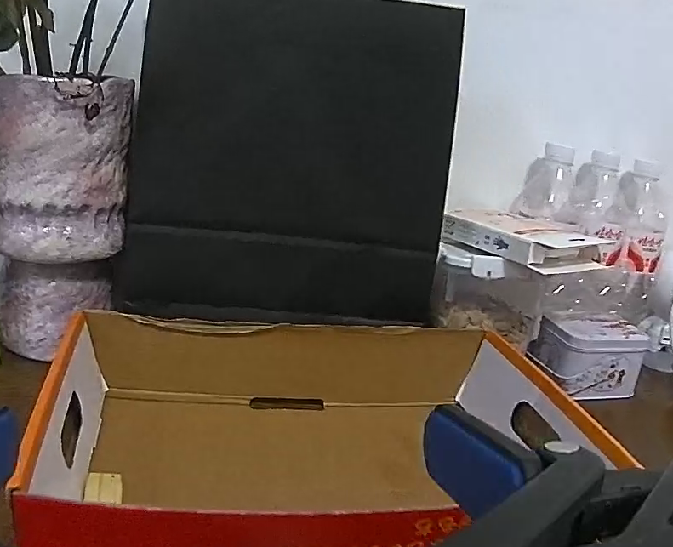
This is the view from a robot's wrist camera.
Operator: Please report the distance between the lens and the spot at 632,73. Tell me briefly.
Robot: Close to 25.1 inches.
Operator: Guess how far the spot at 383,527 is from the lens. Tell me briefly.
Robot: About 10.6 inches.
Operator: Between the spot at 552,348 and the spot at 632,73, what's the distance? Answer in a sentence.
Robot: My estimate is 12.6 inches.
